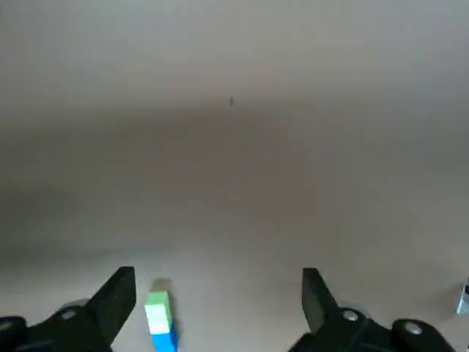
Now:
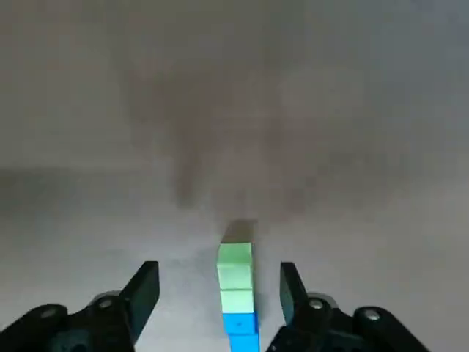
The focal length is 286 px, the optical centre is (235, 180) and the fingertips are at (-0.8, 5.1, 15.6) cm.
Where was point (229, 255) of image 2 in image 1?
[154, 299]
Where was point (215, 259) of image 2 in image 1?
[144, 302]
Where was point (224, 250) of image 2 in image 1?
[151, 296]
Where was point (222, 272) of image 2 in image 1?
[149, 310]
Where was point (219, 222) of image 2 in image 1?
[147, 280]
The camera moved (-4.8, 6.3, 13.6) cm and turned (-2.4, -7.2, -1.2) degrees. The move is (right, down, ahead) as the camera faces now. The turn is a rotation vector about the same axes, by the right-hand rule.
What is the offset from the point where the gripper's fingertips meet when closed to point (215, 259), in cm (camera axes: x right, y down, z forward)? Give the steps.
Same point in image 1: (144, 302)
Lens distortion: small
Without the rotation = (144, 302) rotated by (2.4, 7.2, 1.2) degrees = (181, 283)
Disparity in x = 181 - 215 = -34 px
Pixels from centre = 181 - 235 = -54 px
Depth = (focal length · move right - pixels from centre · move ahead) / disparity = (286 · (-4.8) - (-54) · 13.6) / (-34) = (-1372.8 - (-734.4)) / (-34) = -638.4 / (-34) = 18.8 cm
Right of the camera = (x - centre x) · depth / focal length = (215 - 235) · 18.8 / 286 = -1.3 cm
Down from the camera = (y - centre y) · depth / focal length = (259 - 180) · 18.8 / 286 = 5.2 cm
Offset = (right, down, depth) - fingertips = (-1.3, 5.2, 18.8) - (-0.8, 5.1, 15.6) = (-0.5, 0.1, 3.2) cm
If I closed now, would that point be between the fingertips? no
